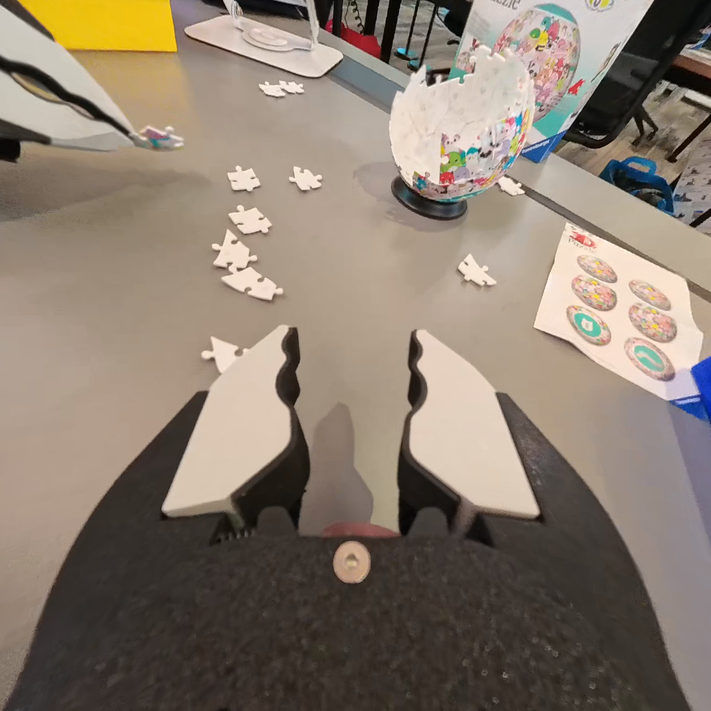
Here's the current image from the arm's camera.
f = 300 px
Question: Range to the spot at pixel <703, 53>, in cm?
Answer: 145.1

Question: How much is the distance from the spot at pixel <74, 384> to the spot at pixel <284, 207>, in cm?
Answer: 21.8

Question: From the camera, how far is the spot at pixel <178, 649>, in cm?
Answer: 4.0

Question: What's nearer the camera in this picture, the spot at pixel <284, 207> or the spot at pixel <74, 384>?
Answer: spot at pixel <74, 384>

Question: From the camera's point of view, is the spot at pixel <632, 473> more than 32cm away? (yes/no)
Answer: No

Question: Based on this photo, what's the distance between the spot at pixel <632, 473> and the spot at pixel <655, 129>, in cm?
Answer: 453.2

